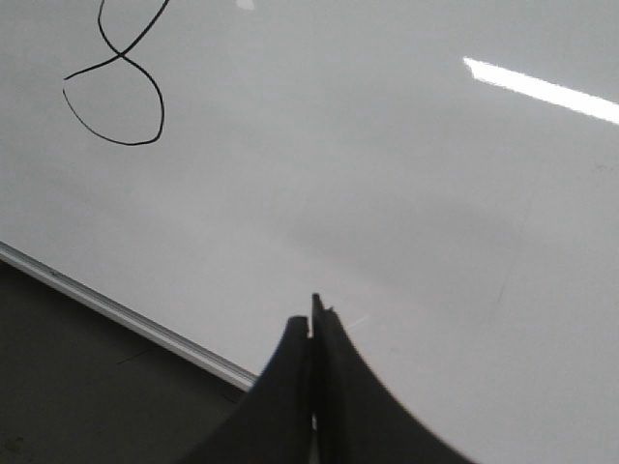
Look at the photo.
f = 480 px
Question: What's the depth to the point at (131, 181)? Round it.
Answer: around 0.40 m

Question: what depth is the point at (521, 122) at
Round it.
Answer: around 0.29 m

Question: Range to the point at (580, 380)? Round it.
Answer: around 0.31 m

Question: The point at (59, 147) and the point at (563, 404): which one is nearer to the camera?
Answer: the point at (563, 404)

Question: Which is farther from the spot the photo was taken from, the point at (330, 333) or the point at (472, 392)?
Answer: the point at (472, 392)

